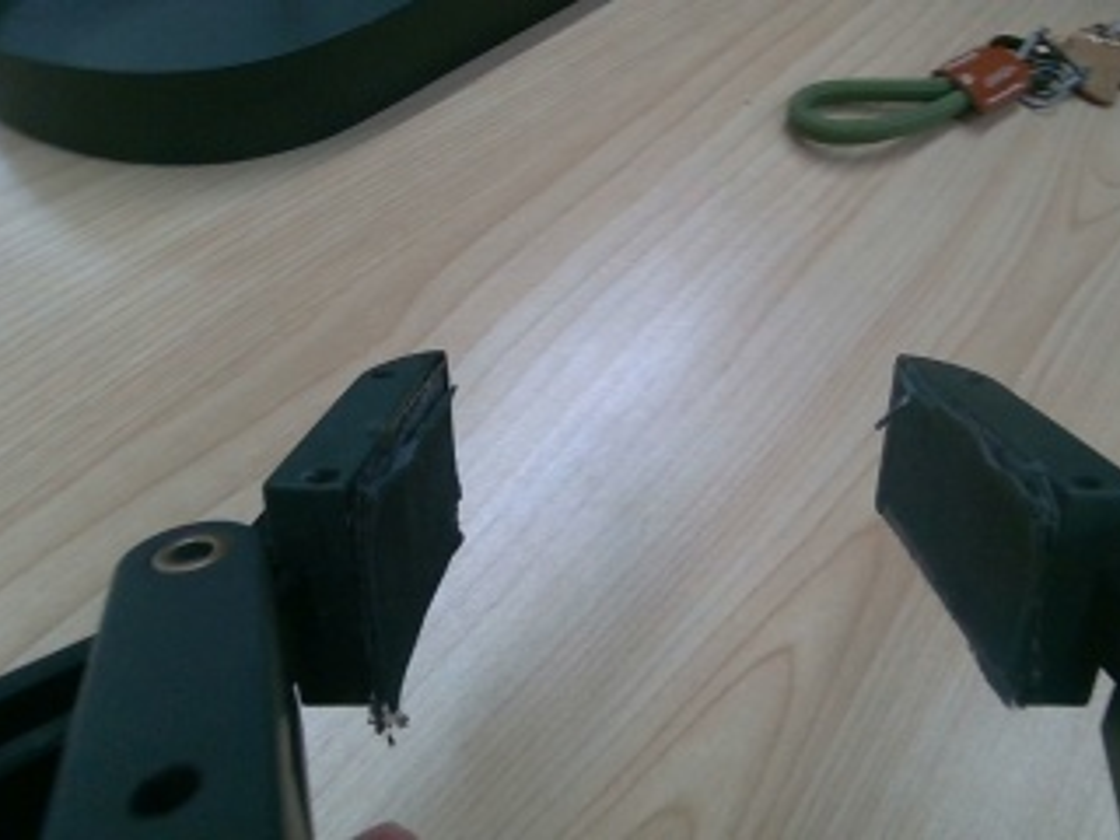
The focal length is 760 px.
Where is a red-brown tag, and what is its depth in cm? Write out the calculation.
Location: (985, 71)
Opposite edges: (966, 54), (1018, 101)
Span in the image = √((1018 − 966)² + (101 − 54)²) = 70 px
Physical span ≈ 2.5 cm
Depth = focal length × physical span / span in the image = 760 × 2.5 / 70 = 27.1 cm
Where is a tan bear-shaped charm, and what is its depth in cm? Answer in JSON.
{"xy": [1111, 50], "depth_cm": 29.3}
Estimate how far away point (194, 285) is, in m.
0.191
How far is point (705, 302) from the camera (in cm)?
21.1
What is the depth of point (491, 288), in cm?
20.4
